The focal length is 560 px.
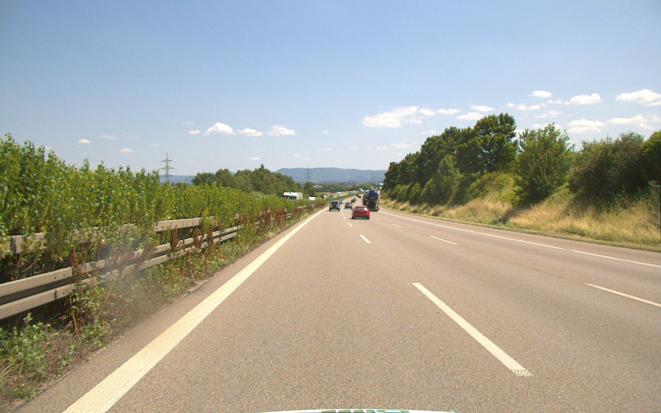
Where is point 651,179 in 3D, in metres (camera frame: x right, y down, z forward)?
(19.27, -1.36, 33.91)

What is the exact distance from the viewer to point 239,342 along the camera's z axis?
20.2ft

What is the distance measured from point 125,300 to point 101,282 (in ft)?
1.25

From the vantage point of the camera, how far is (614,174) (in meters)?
36.0

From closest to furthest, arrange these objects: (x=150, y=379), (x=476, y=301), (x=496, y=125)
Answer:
1. (x=150, y=379)
2. (x=476, y=301)
3. (x=496, y=125)

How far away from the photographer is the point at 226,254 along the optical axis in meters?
15.1

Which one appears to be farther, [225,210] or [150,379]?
[225,210]

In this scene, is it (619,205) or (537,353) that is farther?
(619,205)

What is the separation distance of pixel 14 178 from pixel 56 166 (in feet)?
2.44

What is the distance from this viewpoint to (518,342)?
6.31m

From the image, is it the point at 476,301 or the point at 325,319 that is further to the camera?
the point at 476,301

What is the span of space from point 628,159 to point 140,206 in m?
34.4

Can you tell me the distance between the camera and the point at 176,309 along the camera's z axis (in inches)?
311

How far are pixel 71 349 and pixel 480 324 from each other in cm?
490

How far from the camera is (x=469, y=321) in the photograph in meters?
7.40

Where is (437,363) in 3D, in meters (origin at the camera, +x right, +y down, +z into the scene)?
(0.98, 1.47, 5.33)

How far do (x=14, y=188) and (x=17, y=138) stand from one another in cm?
50

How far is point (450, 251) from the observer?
1906cm

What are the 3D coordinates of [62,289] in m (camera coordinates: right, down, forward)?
(-3.08, 0.93, 6.25)

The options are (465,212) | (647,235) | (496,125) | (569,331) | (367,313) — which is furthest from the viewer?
(496,125)

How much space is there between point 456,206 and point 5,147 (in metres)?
70.5

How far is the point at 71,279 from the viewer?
21.5 ft

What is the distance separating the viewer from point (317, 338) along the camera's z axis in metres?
6.33
